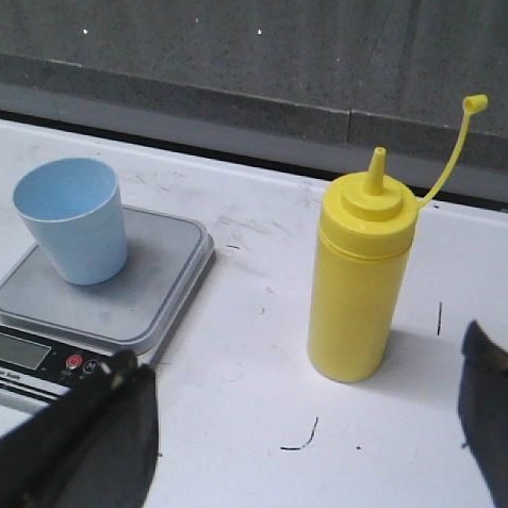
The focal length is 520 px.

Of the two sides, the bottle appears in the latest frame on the right.
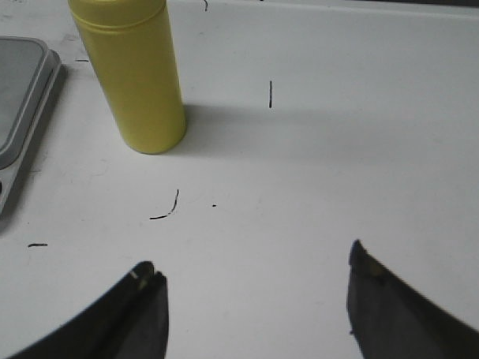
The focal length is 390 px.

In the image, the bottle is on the left.
